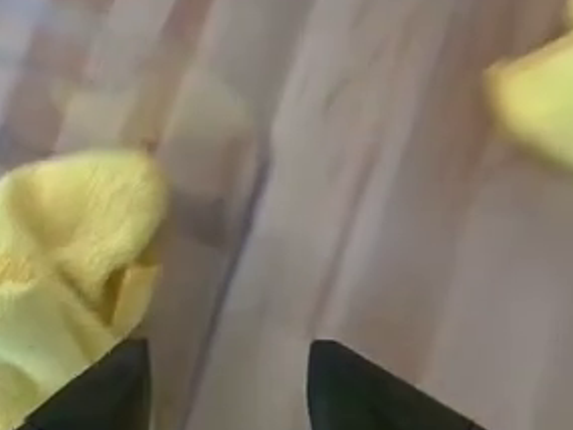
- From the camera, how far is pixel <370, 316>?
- Approx. 11.0 in.
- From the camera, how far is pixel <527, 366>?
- Approx. 11.0 in.
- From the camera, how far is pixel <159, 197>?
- Approx. 9.7 in.
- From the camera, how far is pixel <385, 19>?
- Approx. 12.4 in.
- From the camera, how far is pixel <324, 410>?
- Approx. 3.8 in.
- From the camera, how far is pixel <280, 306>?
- Approx. 10.9 in.
